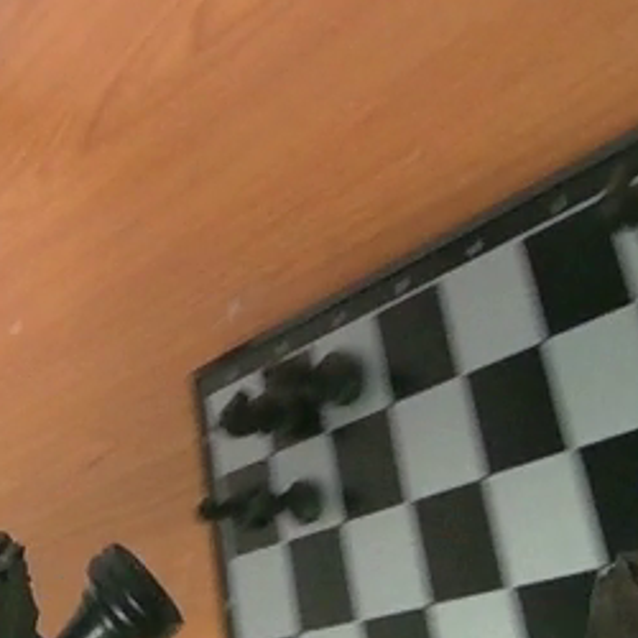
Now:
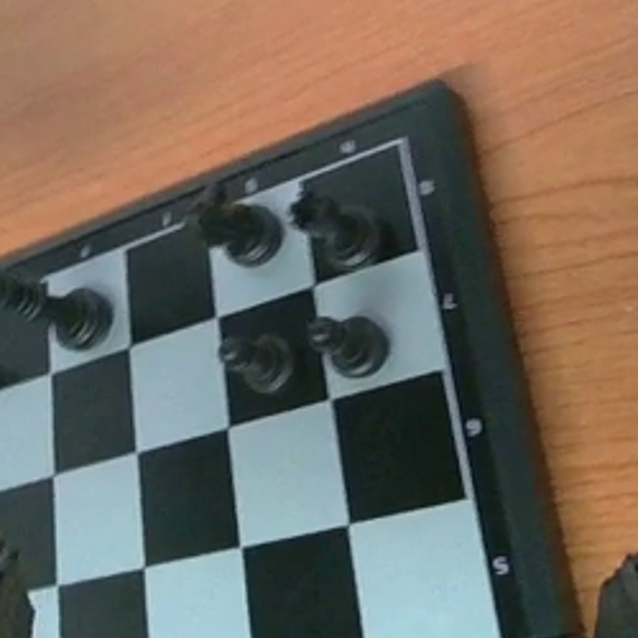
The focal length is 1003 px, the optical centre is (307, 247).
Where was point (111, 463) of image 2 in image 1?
[546, 461]
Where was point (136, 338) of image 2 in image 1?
[551, 330]
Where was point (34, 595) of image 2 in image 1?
[488, 597]
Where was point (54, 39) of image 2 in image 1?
[392, 34]
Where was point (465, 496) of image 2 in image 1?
out of view
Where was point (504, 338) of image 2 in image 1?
out of view
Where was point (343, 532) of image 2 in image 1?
out of view
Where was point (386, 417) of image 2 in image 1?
out of view
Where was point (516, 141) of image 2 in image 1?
out of view
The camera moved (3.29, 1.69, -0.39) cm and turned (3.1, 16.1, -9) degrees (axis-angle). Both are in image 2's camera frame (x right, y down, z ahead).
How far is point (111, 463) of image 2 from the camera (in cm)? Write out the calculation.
Same point in image 1: (546, 461)
Lens distortion: small
With the camera's turn undone = (546, 461) rotated by (-3.1, -16.1, 9) degrees = (222, 526)
Parallax in x = 222 − 111 = 111 px
Pixels from centre = 222 − 307 = -85 px
Depth = (focal length × move right − pixels from centre × move ahead) / parallax = (1003 × 3.29 − (-85) × (-0.39)) / 111 = (3299.87 − 33.15) / 111 = 3266.72 / 111 = 29.4 cm
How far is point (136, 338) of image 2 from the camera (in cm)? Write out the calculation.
Same point in image 1: (551, 330)
Lens distortion: small
With the camera's turn undone = (551, 330) rotated by (-3.1, -16.1, 9) degrees = (246, 397)
Parallax in x = 246 − 136 = 110 px
Pixels from centre = 246 − 307 = -61 px
Depth = (focal length × move right − pixels from centre × move ahead) / parallax = (1003 × 3.29 − (-61) × (-0.39)) / 110 = (3299.87 − 23.79) / 110 = 3276.08 / 110 = 29.8 cm
